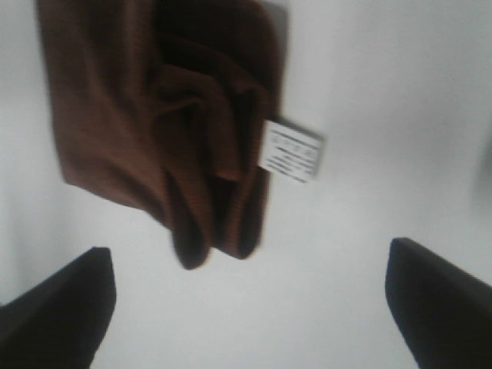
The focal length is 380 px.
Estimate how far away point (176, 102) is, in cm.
18.6
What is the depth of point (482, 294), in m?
0.084
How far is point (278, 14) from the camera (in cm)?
17.1
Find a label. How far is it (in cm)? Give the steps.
Location: (290, 151)
Edge pixels: (281, 175), (296, 129)
Size in the image = √((296 - 281)² + (175 - 129)²) = 48 px
Physical size ≈ 2.3 cm
Distance = focal length · physical size / size in the image = 380 · 2.3 / 48 = 18.2 cm
